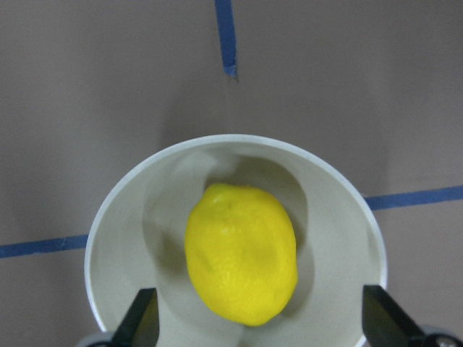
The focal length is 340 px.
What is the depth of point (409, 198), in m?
0.229
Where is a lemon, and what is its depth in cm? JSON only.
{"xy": [240, 253], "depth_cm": 18.3}
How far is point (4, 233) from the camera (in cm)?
24.5
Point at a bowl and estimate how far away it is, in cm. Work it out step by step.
Pixel: (116, 217)
Opposite edges: (87, 240), (383, 240)
Apparent size = 383 - 87 = 296 px
Physical size ≈ 14.2 cm
Distance = focal length × physical size / apparent size = 340 × 14.2 / 296 = 16.3 cm
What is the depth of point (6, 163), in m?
0.232
